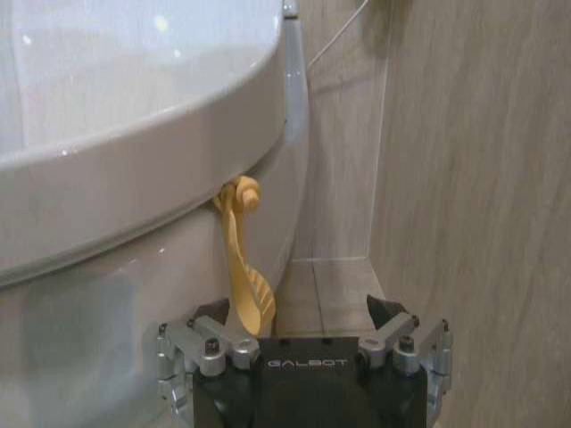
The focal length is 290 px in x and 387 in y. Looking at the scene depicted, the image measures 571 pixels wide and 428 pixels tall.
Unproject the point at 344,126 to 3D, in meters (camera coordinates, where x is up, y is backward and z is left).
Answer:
(0.181, -0.762, -0.150)

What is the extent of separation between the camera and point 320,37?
27.43 inches

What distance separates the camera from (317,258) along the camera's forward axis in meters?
0.873

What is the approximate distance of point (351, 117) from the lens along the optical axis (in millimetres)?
755

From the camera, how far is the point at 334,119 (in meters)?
0.759

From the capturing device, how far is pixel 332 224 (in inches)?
33.20

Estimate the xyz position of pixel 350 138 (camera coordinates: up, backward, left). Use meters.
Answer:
(0.158, -0.771, -0.166)

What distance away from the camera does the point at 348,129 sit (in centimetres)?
76.5

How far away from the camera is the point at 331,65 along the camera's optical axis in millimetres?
719

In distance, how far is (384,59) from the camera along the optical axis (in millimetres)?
715

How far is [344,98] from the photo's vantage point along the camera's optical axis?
2.438 feet
